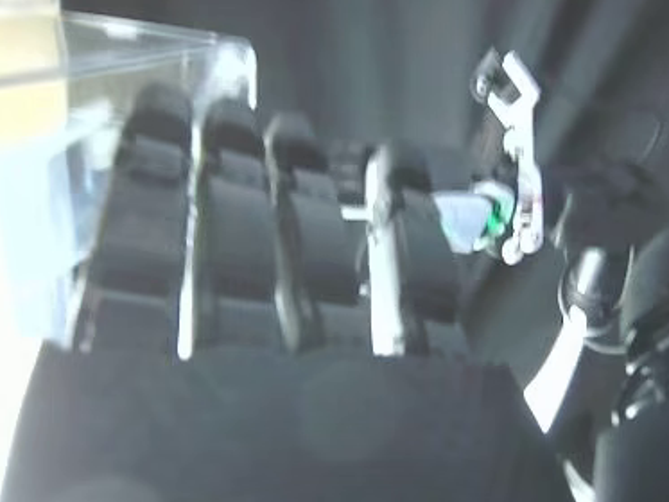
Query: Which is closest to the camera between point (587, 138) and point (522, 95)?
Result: Point (522, 95).
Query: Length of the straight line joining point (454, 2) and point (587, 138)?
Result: 26.8 cm.
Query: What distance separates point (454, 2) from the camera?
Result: 77.8 cm.
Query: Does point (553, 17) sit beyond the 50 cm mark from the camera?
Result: Yes.
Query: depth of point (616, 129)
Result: 78.3 cm.
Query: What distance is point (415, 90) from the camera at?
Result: 83.8 cm.
